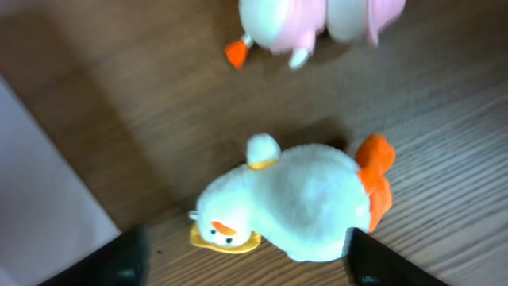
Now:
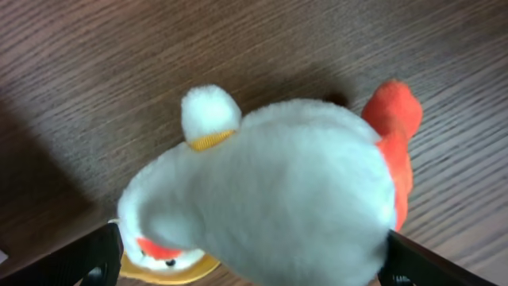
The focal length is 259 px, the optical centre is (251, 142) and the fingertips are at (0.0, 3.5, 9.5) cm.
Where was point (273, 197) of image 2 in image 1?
[299, 199]
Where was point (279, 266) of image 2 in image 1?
[300, 234]
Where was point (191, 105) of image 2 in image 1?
[253, 144]
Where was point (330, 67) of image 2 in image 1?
[337, 120]
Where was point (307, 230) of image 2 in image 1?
[314, 215]
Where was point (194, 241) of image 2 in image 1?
[250, 224]
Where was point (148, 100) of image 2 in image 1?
[219, 138]
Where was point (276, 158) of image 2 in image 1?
[301, 178]
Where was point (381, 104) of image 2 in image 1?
[365, 149]
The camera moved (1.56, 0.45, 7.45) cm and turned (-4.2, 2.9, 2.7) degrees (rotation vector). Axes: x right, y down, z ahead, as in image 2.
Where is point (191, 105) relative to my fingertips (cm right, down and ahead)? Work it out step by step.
In image 1: (253, 144)
Lens distortion: small
Corrected for the turn = (253, 144) rotated by (4.2, -2.9, -2.7) degrees = (240, 125)
Parallax in x = 240 - 191 = 49 px
Pixels from centre = 240 - 251 = -11 px
Depth = (focal length * move right - pixels from centre * move ahead) / parallax = (259 * 1.56 - (-11) * 7.45) / 49 = (404.04 - (-81.95)) / 49 = 485.99 / 49 = 9.9 cm
Right of the camera = (x - centre x) * depth / focal length = (191 - 251) * 9.9 / 259 = -2.3 cm
Down from the camera = (y - centre y) * depth / focal length = (105 - 142) * 9.9 / 259 = -1.4 cm
Offset = (right, down, depth) - fingertips = (-2.3, -1.4, 9.9) - (0.0, 3.5, 9.5) = (-2.3, -4.9, 0.4) cm
Would closing now pinch that exact spot? no
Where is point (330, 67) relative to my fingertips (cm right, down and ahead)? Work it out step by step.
In image 1: (337, 120)
Lens distortion: small
Corrected for the turn = (337, 120) rotated by (4.2, -2.9, -2.7) degrees = (322, 97)
Parallax in y = 97 - 67 = 30 px
Pixels from centre = 97 - 142 = -45 px
Depth = (focal length * move down - pixels from centre * move ahead) / parallax = (259 * 0.45 - (-45) * 7.45) / 30 = (116.55 - (-335.25)) / 30 = 451.8 / 30 = 15.1 cm
Right of the camera = (x - centre x) * depth / focal length = (330 - 251) * 15.1 / 259 = 4.6 cm
Down from the camera = (y - centre y) * depth / focal length = (67 - 142) * 15.1 / 259 = -4.4 cm
Offset = (right, down, depth) - fingertips = (4.6, -4.4, 15.1) - (0.0, 3.5, 9.5) = (4.6, -7.9, 5.6) cm
Would closing now pinch that exact spot? no
